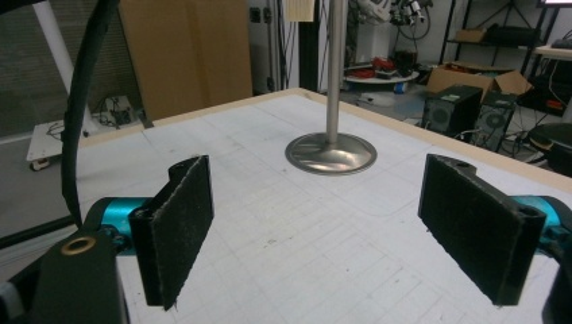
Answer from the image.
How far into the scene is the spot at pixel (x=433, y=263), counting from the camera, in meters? 0.280
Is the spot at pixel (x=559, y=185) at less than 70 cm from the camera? Yes
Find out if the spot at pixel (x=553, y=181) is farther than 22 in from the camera No
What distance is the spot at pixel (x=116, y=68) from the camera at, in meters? 2.344
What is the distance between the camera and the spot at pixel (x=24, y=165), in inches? 75.0
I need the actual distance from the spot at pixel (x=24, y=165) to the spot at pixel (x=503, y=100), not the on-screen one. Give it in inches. 116.5
